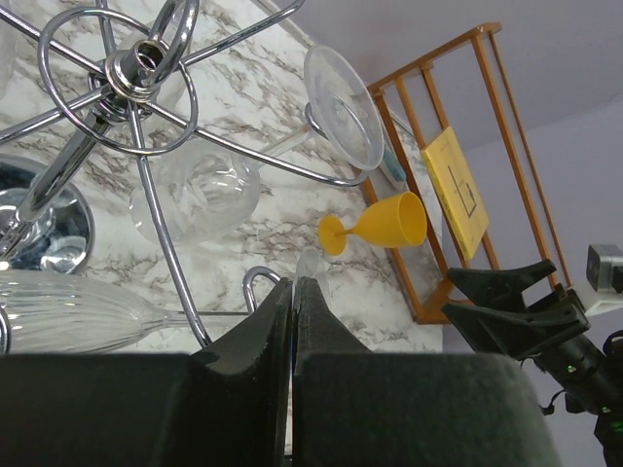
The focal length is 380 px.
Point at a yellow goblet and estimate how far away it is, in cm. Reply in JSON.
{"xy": [392, 223], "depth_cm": 55.8}
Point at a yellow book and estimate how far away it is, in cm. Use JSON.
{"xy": [449, 169], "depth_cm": 68.0}
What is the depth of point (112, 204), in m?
0.433
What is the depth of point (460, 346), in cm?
91.0
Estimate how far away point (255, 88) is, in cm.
61.9
